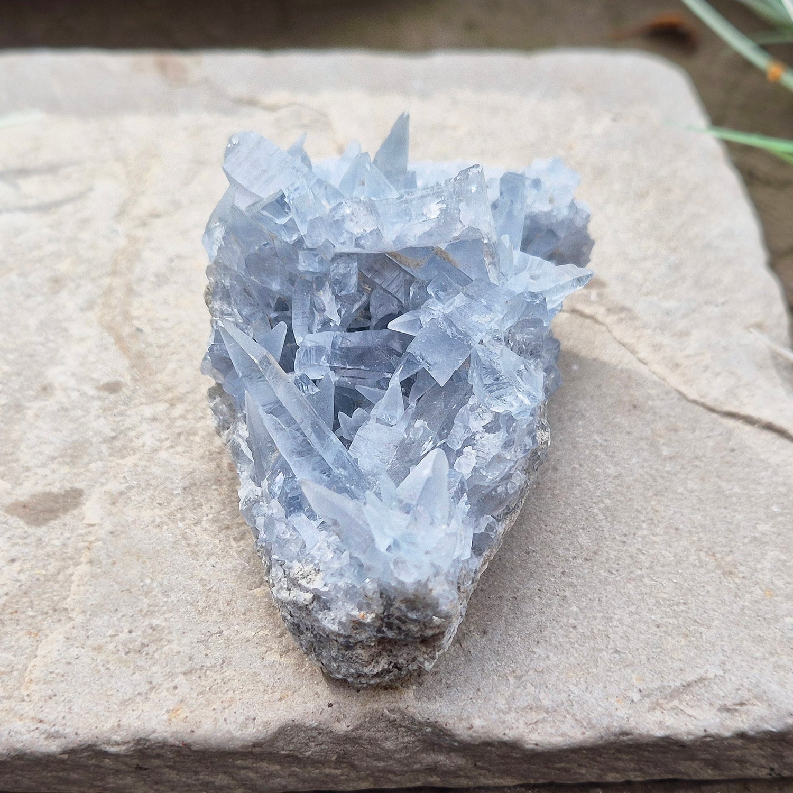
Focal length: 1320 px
> Where along the depth axis is the pale blue crystal at pixel 385,380, counting from the camera in cm?
I'd say 22.2 cm.
> how wide would u say the pale blue crystal at pixel 385,380 is
[cm]
Maybe 5.7 cm.
